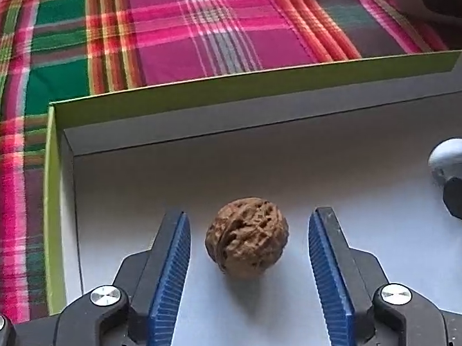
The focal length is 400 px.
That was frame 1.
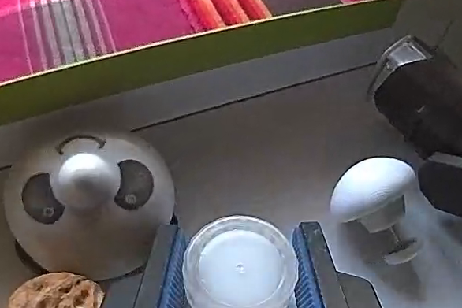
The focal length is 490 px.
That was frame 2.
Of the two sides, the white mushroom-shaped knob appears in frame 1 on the right.
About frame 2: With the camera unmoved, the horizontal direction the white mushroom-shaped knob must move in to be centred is right.
